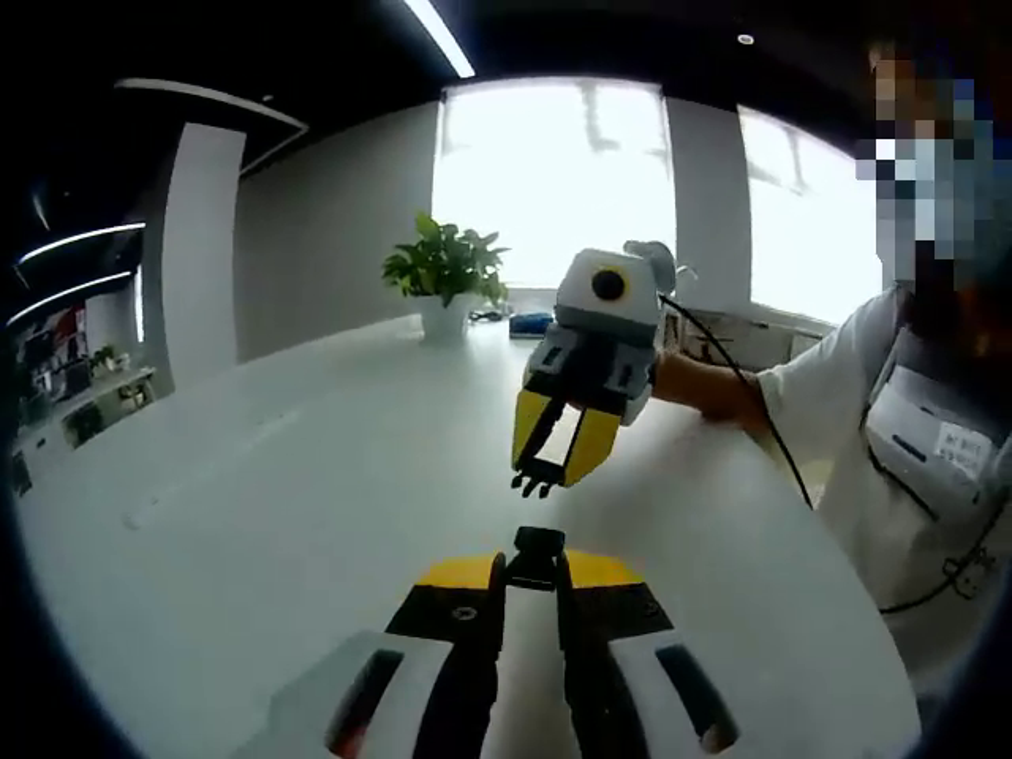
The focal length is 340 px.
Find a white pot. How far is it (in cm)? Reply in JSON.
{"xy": [445, 324], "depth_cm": 92.1}
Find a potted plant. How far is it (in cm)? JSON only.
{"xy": [445, 269], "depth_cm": 86.0}
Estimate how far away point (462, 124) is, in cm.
195.1
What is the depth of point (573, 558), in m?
0.098
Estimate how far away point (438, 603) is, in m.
0.073
